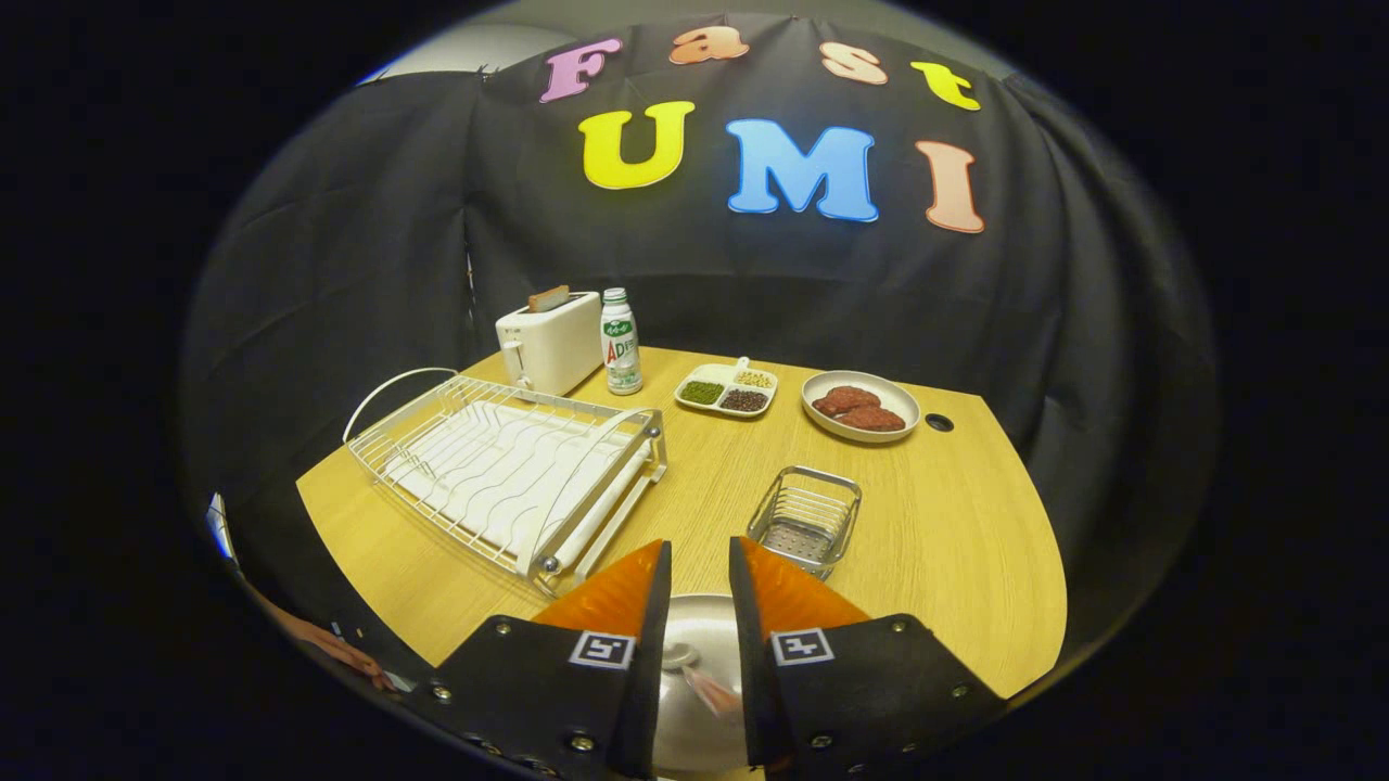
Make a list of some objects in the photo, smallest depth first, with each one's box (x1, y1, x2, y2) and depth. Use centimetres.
- metal wire basket: [747, 465, 862, 580], 34.7 cm
- white dish rack: [343, 368, 666, 598], 37.3 cm
- brown meat patty: [836, 406, 905, 432], 49.2 cm
- white toaster: [496, 292, 602, 396], 52.0 cm
- white bottle: [600, 287, 642, 395], 52.6 cm
- brown meat patty: [812, 386, 880, 418], 54.0 cm
- blue letter: [726, 119, 878, 222], 54.5 cm
- white divided plate: [802, 370, 921, 443], 55.3 cm
- white divided plate: [675, 357, 778, 418], 63.3 cm

